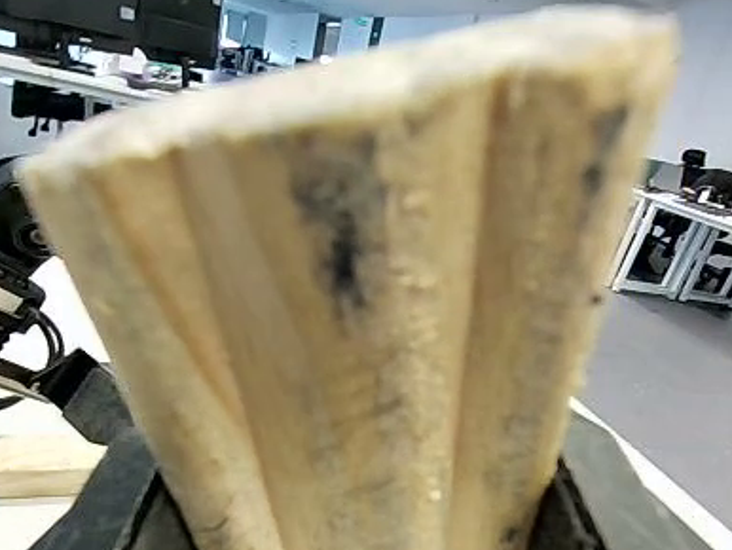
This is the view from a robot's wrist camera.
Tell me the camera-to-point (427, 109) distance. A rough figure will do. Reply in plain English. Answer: Maybe 2 inches.
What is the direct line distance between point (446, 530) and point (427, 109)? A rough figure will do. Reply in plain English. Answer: About 2 inches, straight-line.
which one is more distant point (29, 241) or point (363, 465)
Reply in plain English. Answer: Point (29, 241), by depth.
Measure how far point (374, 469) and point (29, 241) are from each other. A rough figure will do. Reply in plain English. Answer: That's roughly 11 inches.
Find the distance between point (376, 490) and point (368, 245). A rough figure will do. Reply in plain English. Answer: Close to 1 inch.
